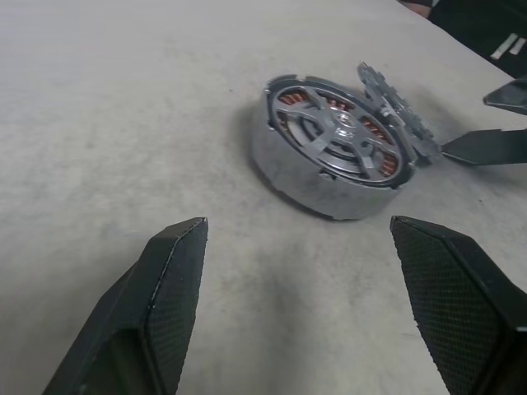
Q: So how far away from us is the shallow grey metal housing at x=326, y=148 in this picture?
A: Approximately 6.3 inches.
